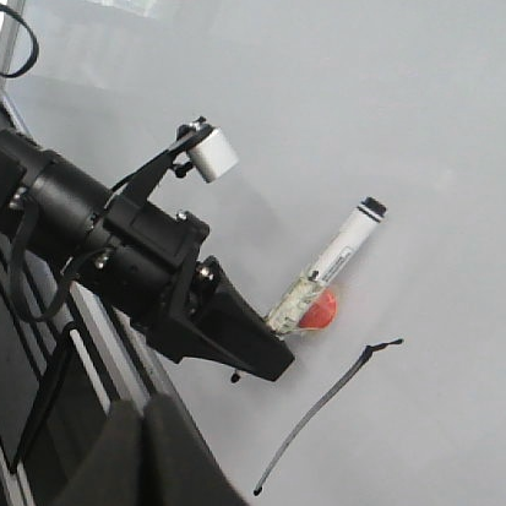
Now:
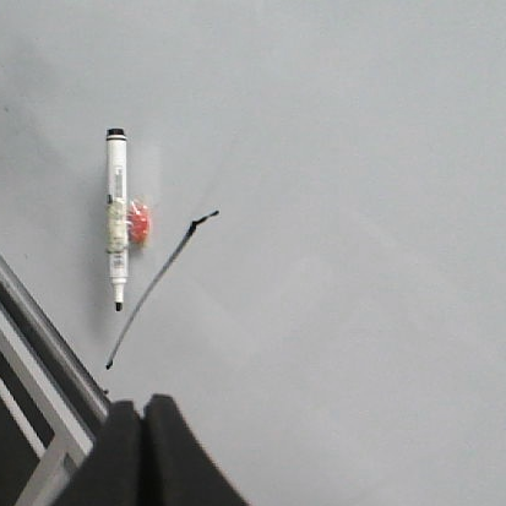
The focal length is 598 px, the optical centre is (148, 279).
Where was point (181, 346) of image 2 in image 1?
[349, 493]
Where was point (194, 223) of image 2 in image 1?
[369, 348]
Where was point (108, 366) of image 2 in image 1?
[256, 492]
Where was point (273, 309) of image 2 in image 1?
[479, 482]
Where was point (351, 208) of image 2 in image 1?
out of view
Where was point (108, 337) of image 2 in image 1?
[258, 456]
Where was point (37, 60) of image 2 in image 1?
hidden
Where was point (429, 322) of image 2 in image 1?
out of view
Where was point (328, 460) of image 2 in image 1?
out of view
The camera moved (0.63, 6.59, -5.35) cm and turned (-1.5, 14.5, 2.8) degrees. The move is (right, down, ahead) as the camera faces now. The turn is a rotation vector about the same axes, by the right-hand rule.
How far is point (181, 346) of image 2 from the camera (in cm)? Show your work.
Same point in image 1: (349, 493)
Lens distortion: small
With the camera's turn undone = (349, 493) rotated by (1.5, -14.5, -2.8) degrees = (199, 459)
Shift in y = 459 - 346 = 113 px
Pixels from centre = 459 - 279 = 180 px
Depth = (focal length * move down - pixels from centre * move ahead) / shift = (598 * 6.59 - 180 * (-5.35)) / 113 = (3940.82 - (-963)) / 113 = 4903.82 / 113 = 43.4 cm
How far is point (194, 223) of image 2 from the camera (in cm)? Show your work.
Same point in image 1: (369, 348)
Lens distortion: small
With the camera's turn undone = (369, 348) rotated by (1.5, -14.5, -2.8) degrees = (211, 322)
Shift in y = 322 - 223 = 99 px
Pixels from centre = 322 - 279 = 43 px
Depth = (focal length * move down - pixels from centre * move ahead) / shift = (598 * 6.59 - 43 * (-5.35)) / 99 = (3940.82 - (-230.05)) / 99 = 4170.87 / 99 = 42.1 cm
